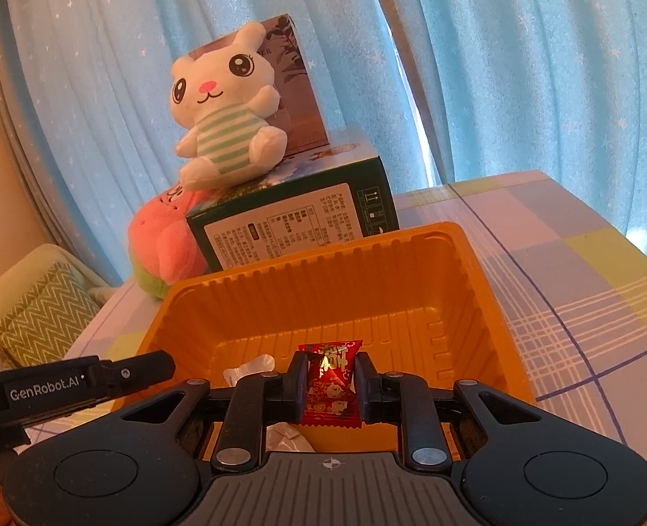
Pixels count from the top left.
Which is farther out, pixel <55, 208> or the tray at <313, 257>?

Pixel <55, 208>

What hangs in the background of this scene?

Light blue curtains

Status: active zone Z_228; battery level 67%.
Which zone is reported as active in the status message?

The active zone is reported as Z_228.

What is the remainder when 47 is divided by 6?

The remainder is five

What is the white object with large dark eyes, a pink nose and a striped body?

It is a plush toy animal.

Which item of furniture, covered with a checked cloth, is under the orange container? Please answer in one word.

Table

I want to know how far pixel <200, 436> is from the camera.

7.4 cm

